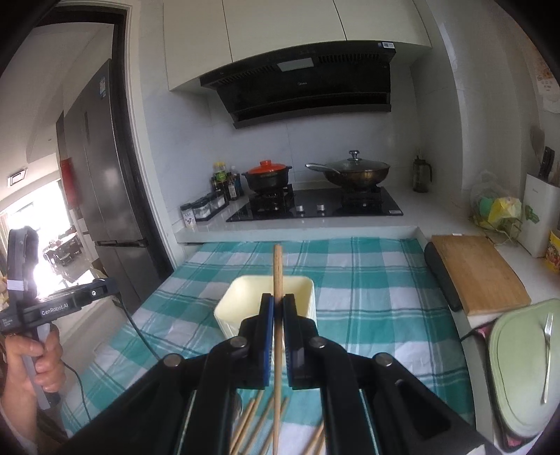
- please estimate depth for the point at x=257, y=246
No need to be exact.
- It's 808mm away.
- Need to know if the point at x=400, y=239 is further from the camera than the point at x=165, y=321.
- yes
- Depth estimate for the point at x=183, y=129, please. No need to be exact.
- Close to 961mm.
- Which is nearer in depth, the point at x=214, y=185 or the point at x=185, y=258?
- Closer: the point at x=185, y=258
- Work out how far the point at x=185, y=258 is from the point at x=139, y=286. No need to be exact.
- Around 560mm.
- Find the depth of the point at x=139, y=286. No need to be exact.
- The camera is 1217mm from the point at x=139, y=286.
